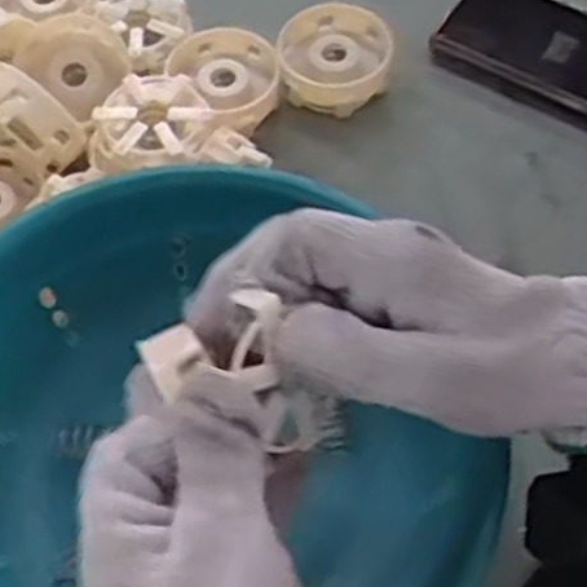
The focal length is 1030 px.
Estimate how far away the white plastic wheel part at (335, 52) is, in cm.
63.6
